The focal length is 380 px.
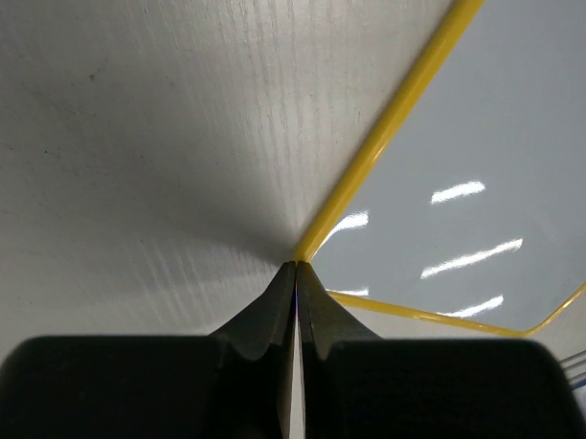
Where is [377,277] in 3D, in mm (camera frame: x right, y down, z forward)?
(39, 27, 172)

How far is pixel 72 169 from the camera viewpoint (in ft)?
0.349

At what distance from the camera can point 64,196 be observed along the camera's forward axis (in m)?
0.110

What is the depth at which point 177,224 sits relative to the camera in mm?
126

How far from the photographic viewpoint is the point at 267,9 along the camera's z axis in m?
0.098

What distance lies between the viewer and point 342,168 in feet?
0.433

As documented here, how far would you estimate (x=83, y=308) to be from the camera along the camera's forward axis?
13.4cm

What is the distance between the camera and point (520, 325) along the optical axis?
0.807 feet

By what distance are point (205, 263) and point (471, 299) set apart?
0.501 feet

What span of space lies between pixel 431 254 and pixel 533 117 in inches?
2.78

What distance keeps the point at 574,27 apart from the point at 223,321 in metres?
0.170

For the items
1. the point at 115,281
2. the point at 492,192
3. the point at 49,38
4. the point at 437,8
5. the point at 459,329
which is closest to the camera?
the point at 49,38

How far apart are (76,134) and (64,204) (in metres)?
0.023

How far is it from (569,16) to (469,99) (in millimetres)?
41

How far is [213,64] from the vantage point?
0.101m

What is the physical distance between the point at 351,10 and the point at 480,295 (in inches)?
6.69

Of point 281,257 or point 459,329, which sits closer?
point 281,257

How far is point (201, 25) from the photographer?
9.5 cm

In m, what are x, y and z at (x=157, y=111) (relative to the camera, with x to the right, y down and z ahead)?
(-0.037, -0.030, 0.104)

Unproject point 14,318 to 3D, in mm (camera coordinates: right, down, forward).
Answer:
(-95, 34, 129)

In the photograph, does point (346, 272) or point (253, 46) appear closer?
point (253, 46)

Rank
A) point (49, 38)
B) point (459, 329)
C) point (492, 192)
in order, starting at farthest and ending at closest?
point (459, 329)
point (492, 192)
point (49, 38)

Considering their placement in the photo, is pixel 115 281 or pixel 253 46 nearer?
pixel 253 46
